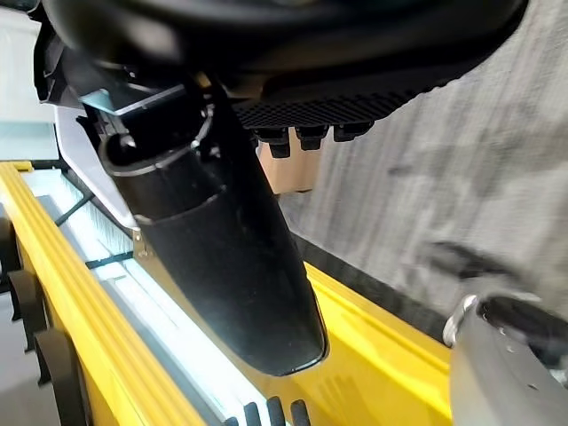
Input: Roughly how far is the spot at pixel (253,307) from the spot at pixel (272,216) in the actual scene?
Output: 0.032 m
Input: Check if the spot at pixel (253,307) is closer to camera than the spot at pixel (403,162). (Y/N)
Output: Y
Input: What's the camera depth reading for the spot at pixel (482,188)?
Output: 0.570 m
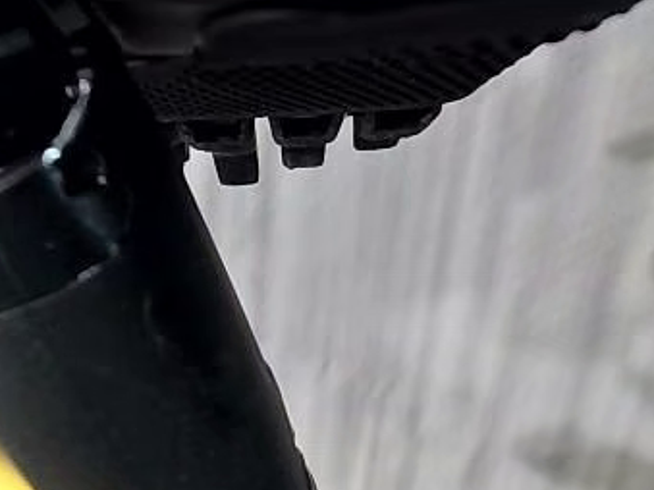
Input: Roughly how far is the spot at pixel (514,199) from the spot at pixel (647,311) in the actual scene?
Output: 0.169 m
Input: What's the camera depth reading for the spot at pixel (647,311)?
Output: 0.616 m
